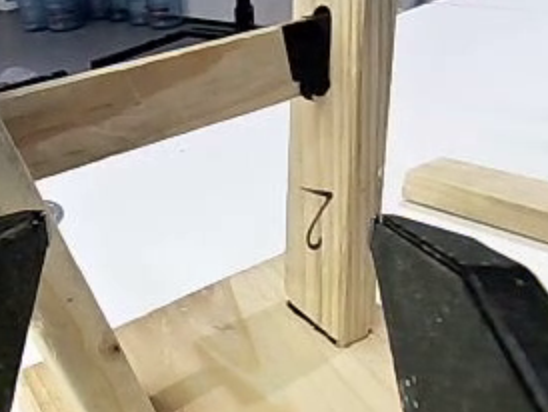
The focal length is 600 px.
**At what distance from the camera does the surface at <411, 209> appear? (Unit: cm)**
Approx. 37.1 cm.

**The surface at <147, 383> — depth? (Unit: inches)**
Approx. 8.8 in.

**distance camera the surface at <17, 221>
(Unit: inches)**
Approx. 3.6 in.

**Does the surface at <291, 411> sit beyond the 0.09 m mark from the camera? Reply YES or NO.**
YES.

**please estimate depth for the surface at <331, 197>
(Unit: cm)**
Approx. 21.8 cm.

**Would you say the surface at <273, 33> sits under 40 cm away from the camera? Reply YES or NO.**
YES.

